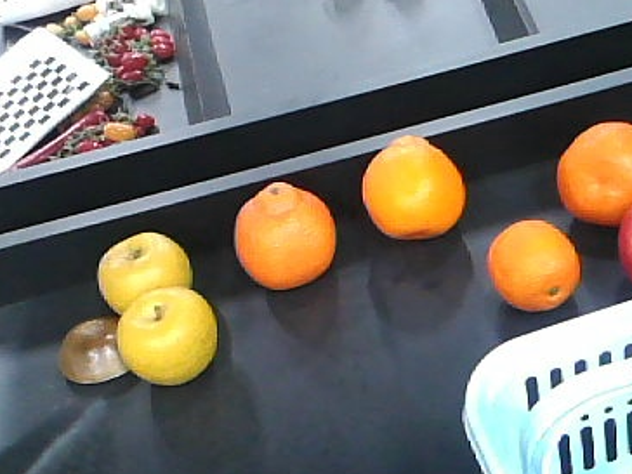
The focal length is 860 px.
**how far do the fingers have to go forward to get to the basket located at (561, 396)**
21.5 cm ahead.

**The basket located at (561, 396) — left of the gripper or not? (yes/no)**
No

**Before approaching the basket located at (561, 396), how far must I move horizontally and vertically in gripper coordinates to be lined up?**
The gripper should go 8.0 cm to the right and 12.6 cm down.

